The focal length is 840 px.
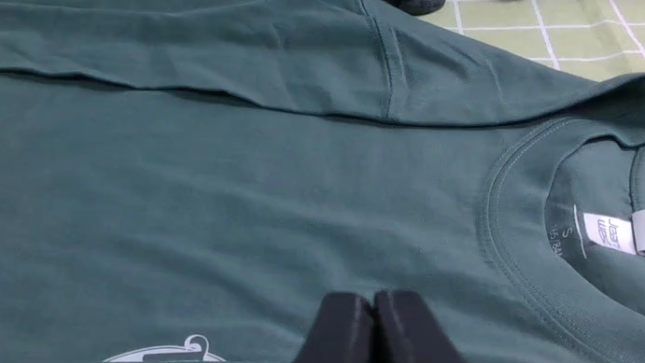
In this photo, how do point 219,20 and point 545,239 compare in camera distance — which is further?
point 219,20

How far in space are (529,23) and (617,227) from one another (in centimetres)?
18.7

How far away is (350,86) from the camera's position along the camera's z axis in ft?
1.435

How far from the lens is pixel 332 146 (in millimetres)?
404

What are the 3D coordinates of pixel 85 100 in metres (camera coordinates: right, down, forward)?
(-0.124, -0.043, 0.447)

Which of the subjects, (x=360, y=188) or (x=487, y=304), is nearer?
(x=487, y=304)

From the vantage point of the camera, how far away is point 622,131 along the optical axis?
0.393 meters

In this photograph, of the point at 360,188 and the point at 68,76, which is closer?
the point at 360,188

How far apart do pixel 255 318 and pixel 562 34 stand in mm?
266

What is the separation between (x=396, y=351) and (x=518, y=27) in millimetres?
424

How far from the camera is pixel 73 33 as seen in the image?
475 millimetres

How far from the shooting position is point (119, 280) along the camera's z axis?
343mm

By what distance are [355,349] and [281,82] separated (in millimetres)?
357

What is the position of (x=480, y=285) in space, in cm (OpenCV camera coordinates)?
(6.0, 4.0, 32.5)

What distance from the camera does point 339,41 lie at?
450 mm

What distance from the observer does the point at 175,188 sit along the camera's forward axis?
1.270ft

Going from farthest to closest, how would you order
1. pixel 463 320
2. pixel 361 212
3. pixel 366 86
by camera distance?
1. pixel 366 86
2. pixel 361 212
3. pixel 463 320

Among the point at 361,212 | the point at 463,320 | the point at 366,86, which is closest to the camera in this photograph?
the point at 463,320

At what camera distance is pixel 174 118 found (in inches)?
16.98

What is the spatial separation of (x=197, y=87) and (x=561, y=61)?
19.8cm

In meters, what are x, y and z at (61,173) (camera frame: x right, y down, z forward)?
(-0.122, -0.004, 0.402)

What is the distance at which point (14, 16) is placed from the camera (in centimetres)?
47.6

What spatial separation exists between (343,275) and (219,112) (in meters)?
0.136
